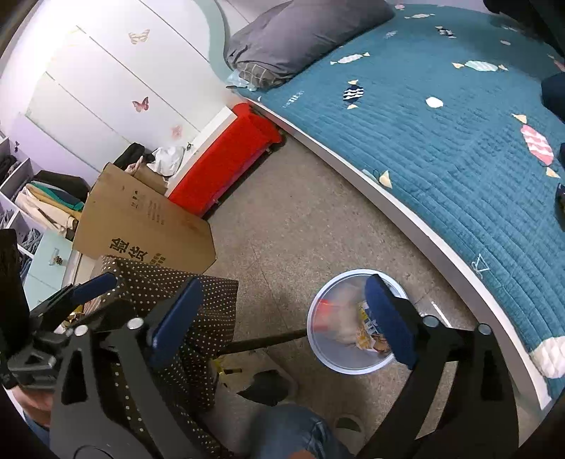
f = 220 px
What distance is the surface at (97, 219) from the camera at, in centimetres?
The camera is 77.4 cm from the surface at (97, 219).

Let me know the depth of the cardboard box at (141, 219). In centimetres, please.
It's 91.0 cm away.

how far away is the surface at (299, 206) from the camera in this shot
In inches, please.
I'd say 41.4 in.

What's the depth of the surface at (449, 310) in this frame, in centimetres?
47.5 cm from the camera.

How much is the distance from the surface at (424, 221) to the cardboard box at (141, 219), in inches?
43.7 in or so.

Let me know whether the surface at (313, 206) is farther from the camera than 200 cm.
no

